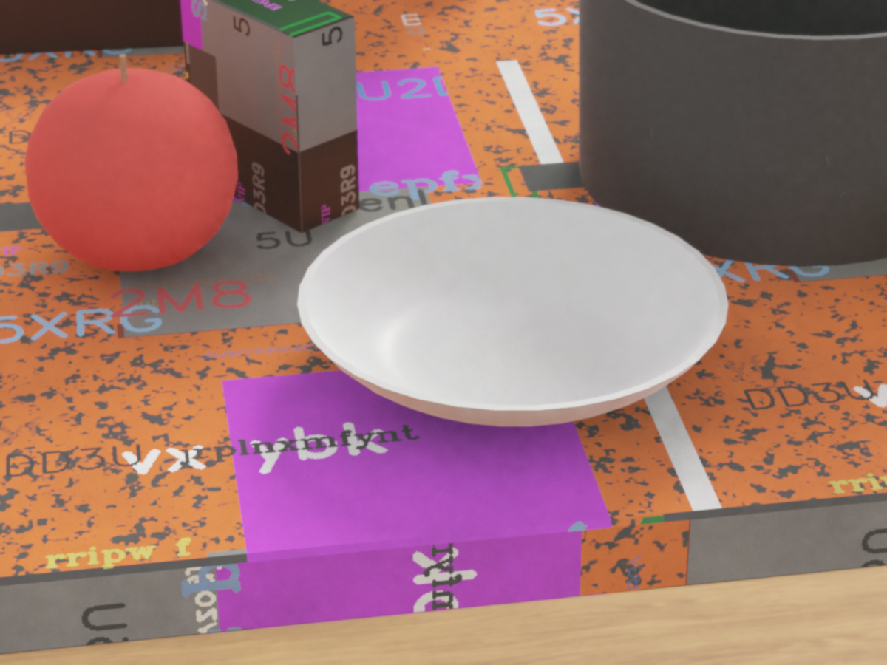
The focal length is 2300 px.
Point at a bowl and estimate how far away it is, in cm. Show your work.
Pixel: (512, 309)
Edges: (299, 311), (726, 311)
Apparent span = 726 - 299 = 427 px
Real span ≈ 14.8 cm
Distance from the camera = focal length × real span / apparent span = 2300 × 14.8 / 427 = 79.7 cm
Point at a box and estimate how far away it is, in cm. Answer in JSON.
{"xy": [281, 101], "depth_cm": 88.1}
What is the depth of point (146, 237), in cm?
84.4
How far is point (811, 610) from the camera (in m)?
1.93
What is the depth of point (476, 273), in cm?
85.9
